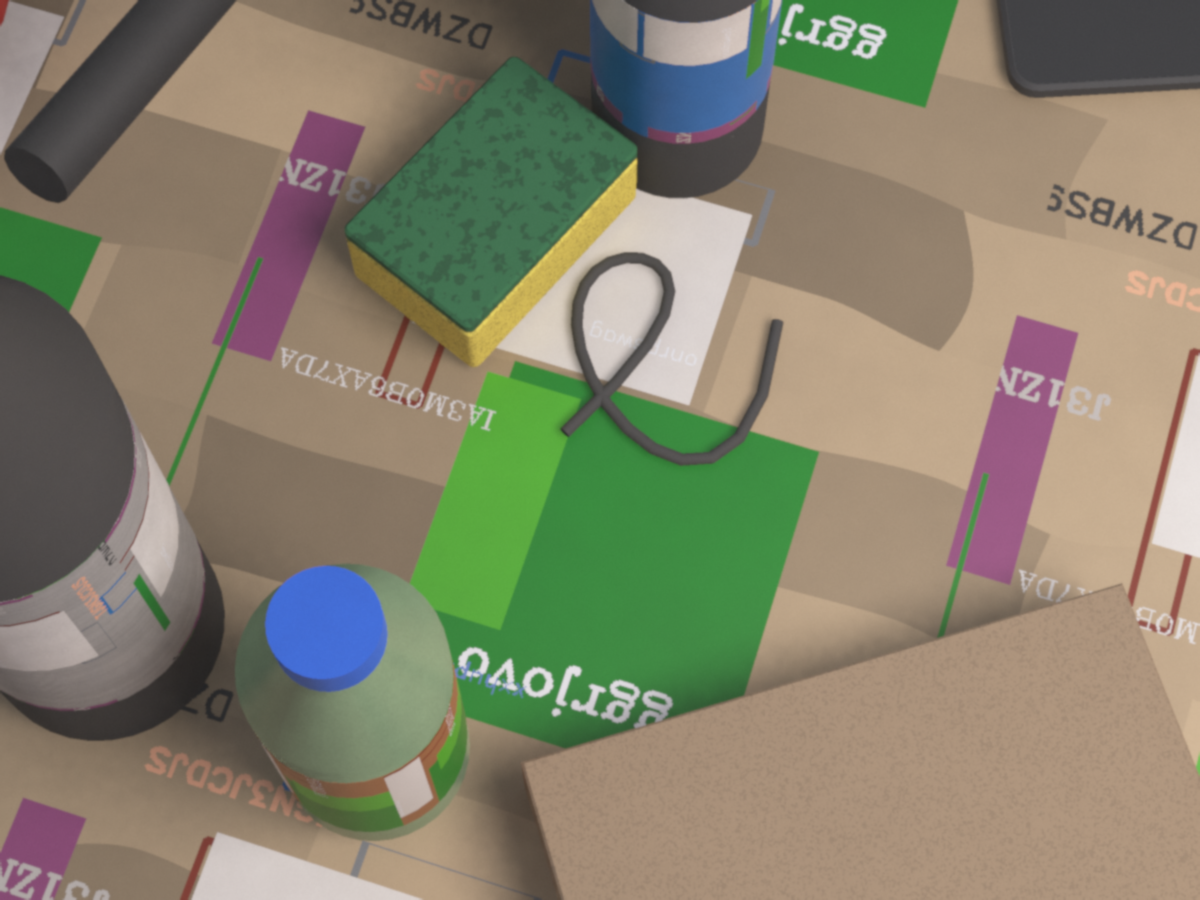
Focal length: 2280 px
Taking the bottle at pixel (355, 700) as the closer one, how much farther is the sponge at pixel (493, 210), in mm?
~144 mm

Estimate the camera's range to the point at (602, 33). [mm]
~710 mm

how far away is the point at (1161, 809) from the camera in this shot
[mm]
~674 mm

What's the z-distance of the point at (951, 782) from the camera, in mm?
~676 mm

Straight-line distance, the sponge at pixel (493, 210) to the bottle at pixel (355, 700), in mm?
~205 mm

